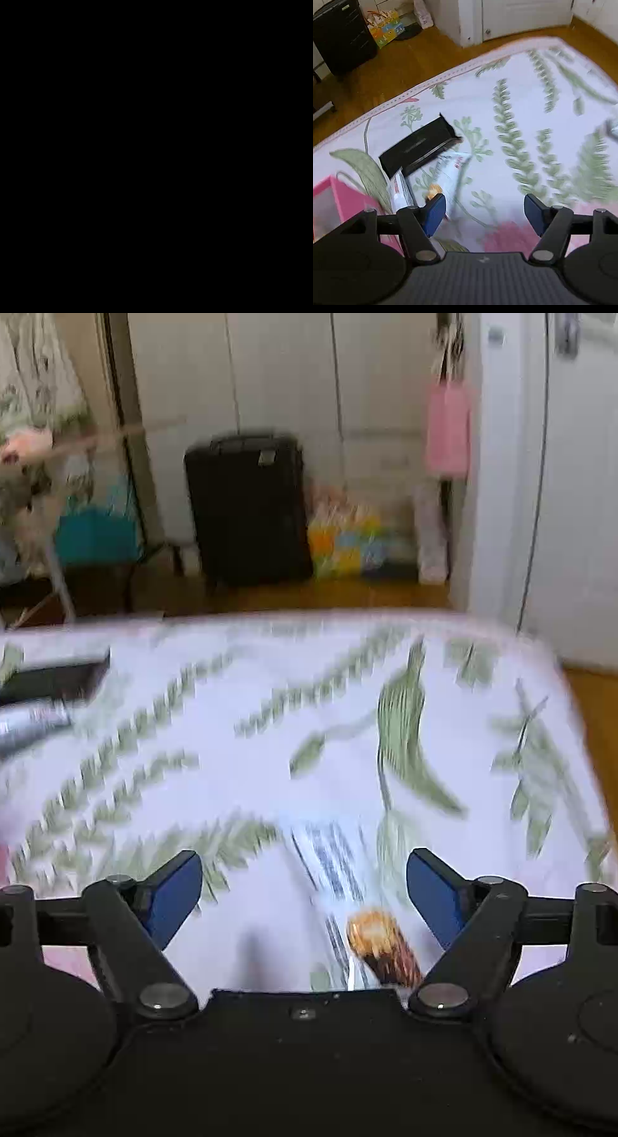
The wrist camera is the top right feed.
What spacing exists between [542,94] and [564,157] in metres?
0.121

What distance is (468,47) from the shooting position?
3.771 ft

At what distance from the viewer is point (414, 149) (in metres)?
0.282

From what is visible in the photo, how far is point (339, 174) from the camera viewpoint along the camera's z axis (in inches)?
11.66

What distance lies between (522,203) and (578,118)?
171mm

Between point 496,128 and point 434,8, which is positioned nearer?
point 496,128

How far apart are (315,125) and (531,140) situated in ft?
4.112

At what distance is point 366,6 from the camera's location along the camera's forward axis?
104.0cm

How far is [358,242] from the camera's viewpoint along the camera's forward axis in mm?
64

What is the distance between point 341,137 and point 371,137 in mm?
88

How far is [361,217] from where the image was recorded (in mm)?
91

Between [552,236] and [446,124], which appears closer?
[552,236]

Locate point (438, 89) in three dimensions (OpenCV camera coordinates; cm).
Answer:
(-5.1, -11.7, 35.8)

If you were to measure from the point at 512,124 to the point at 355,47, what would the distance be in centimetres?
131.4

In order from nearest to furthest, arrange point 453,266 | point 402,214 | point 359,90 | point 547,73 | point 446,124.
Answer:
point 453,266 < point 402,214 < point 446,124 < point 547,73 < point 359,90

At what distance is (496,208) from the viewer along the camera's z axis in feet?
0.808

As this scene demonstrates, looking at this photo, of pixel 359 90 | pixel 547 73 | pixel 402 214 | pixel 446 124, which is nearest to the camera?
pixel 402 214

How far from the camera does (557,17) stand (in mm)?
1172

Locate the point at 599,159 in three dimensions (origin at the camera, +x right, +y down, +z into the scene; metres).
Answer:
(0.199, 0.011, 0.251)

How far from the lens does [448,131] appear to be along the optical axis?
0.289 m

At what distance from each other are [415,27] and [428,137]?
1469 millimetres

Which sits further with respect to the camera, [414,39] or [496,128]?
[414,39]

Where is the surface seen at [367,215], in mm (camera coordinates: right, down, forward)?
(-52, 33, 93)
